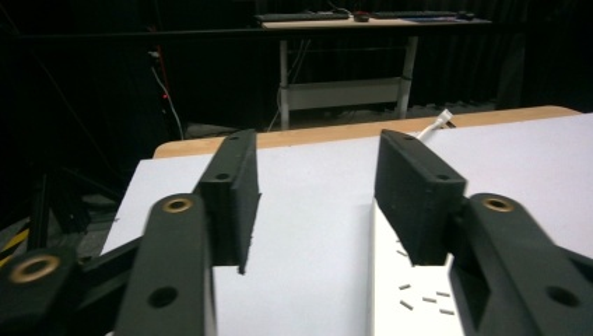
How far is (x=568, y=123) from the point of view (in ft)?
1.669

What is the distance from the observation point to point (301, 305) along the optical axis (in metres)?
0.213

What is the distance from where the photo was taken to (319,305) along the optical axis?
213 mm

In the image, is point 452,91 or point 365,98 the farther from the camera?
point 452,91

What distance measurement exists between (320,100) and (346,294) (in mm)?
1731

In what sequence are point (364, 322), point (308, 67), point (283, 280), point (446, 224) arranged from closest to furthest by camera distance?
point (446, 224) → point (364, 322) → point (283, 280) → point (308, 67)

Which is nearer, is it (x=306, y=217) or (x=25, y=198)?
(x=306, y=217)

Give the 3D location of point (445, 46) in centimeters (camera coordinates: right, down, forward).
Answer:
(112.5, -91.8, 228.3)

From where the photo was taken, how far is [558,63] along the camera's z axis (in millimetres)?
1197

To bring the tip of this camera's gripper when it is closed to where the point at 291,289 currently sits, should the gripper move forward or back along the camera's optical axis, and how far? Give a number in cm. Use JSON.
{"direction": "forward", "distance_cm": 11.4}

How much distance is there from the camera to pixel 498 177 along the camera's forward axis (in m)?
0.361

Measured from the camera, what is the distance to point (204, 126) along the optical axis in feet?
6.992

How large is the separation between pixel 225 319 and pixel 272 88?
6.334 feet

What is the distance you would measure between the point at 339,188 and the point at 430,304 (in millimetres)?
171

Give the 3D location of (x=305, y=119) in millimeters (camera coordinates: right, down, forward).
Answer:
(61, -334, 2089)

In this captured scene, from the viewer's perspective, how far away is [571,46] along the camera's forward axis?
1148 millimetres

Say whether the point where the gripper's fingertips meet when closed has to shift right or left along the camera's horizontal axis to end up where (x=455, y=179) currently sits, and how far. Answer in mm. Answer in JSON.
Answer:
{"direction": "right", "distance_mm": 32}

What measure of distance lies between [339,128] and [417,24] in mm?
856

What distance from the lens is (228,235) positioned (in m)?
0.083

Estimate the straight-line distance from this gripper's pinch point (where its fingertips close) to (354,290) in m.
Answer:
0.146

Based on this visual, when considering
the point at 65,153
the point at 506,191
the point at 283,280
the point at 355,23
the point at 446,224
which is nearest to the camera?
the point at 446,224

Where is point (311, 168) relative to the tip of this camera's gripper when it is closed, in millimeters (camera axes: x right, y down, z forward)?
(8, -2, 271)

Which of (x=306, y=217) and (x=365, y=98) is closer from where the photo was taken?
(x=306, y=217)

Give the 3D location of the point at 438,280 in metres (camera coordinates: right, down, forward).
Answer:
(0.096, 0.076, 0.204)

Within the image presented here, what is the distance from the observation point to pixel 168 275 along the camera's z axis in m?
0.054

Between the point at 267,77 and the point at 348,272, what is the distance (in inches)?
74.52

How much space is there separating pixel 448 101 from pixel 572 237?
2.506 metres
